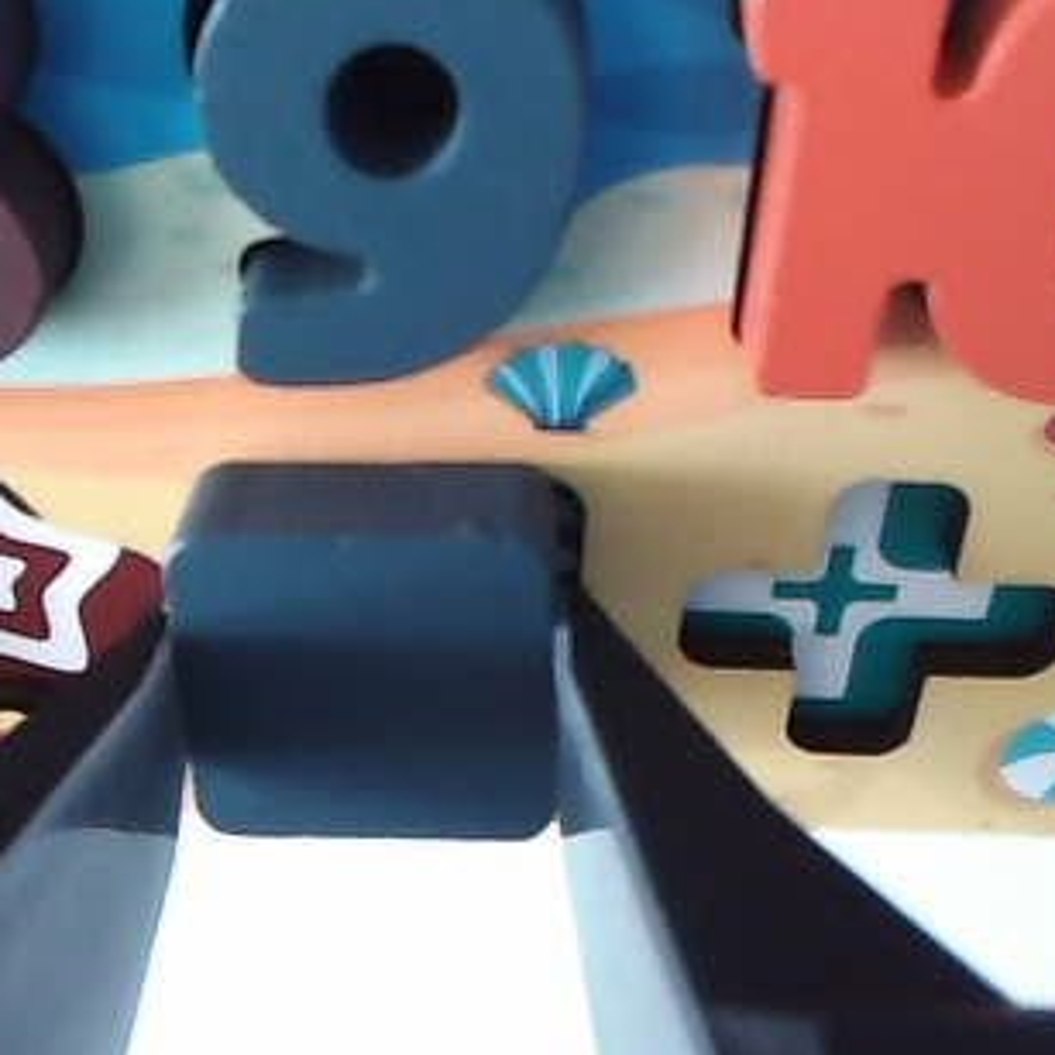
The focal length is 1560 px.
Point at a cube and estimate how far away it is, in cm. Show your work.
Location: (372, 647)
Endpoints: (372, 465), (372, 836)
Size in the image = 836 − 465 = 371 px
Physical size ≈ 3.2 cm
Depth = focal length × physical size / size in the image = 1560 × 3.2 / 371 = 13.5 cm
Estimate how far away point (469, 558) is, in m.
0.122
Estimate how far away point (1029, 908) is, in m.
0.170
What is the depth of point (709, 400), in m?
0.130
